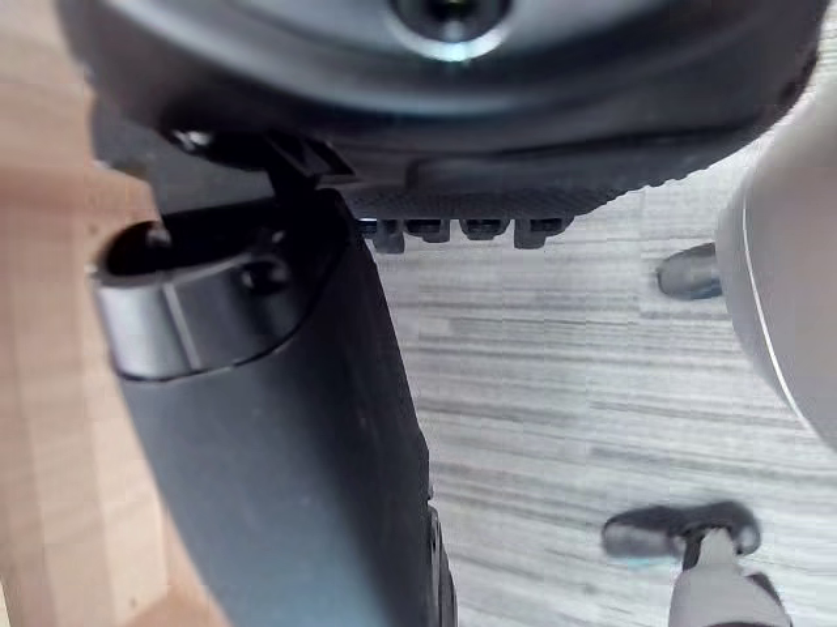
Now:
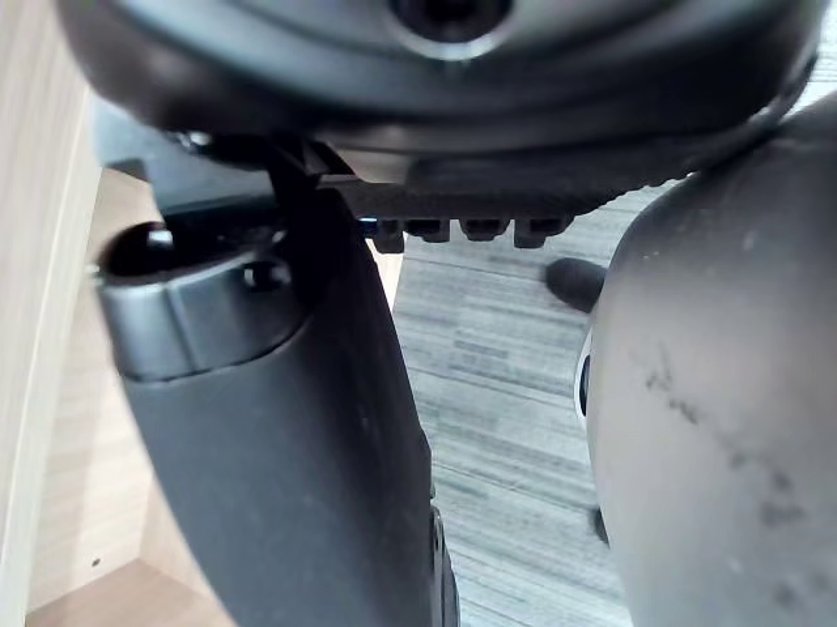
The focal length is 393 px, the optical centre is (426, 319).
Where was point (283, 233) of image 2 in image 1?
on the gripper
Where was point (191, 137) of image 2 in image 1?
moved
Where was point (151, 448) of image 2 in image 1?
on the gripper
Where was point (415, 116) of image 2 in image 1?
on the gripper
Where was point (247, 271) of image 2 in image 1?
on the gripper
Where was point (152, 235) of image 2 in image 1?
on the gripper
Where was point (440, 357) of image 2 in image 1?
hidden
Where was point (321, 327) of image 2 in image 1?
on the gripper
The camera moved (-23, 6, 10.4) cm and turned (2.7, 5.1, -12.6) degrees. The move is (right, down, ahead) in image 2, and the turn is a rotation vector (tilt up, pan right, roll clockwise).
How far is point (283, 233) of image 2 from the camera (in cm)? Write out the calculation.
In image 1: it moves with the camera, so can't triangulate
Depth by eye ≈ 4.6 cm
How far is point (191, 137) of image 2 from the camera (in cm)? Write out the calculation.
In image 1: it moved, so can't triangulate
Depth by eye ≈ 4.7 cm
